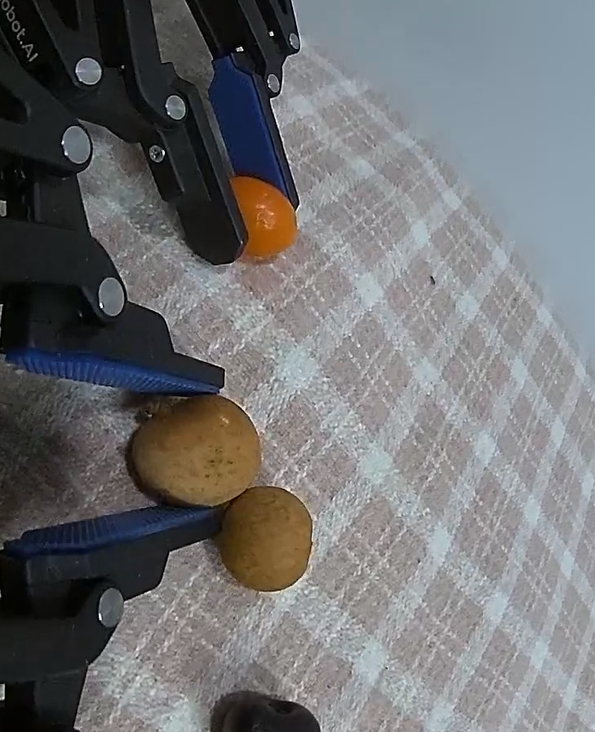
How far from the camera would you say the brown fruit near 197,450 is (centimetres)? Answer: 10.7
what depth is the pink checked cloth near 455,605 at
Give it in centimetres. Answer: 15.4
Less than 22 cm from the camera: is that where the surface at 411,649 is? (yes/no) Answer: yes
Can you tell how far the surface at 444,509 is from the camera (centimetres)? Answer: 16.6
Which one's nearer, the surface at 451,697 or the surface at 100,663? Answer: surface at 100,663
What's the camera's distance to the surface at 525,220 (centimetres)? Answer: 24.6
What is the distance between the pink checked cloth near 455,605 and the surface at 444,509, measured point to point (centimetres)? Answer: 3.5
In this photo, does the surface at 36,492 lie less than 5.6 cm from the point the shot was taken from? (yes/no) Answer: no
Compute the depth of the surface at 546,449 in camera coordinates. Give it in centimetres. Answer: 21.0
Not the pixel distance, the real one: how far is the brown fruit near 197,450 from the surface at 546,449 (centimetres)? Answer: 17.2
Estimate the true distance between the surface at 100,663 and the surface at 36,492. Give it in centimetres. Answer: 4.3
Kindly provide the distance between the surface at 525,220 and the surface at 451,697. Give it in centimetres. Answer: 23.3
